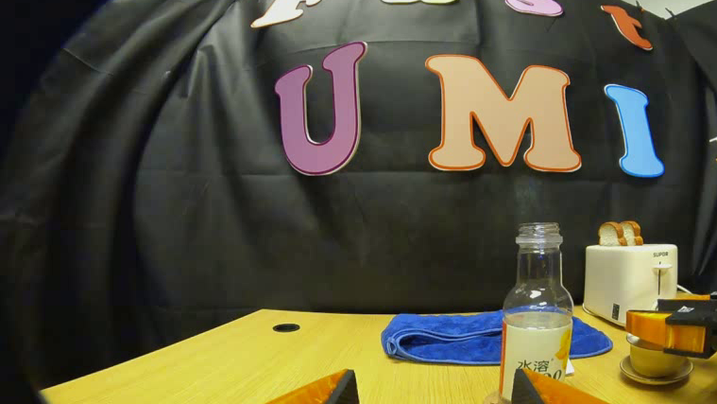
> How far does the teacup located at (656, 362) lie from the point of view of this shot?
13.9cm
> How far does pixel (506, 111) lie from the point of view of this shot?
54.9cm
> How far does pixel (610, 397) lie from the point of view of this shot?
15.4cm
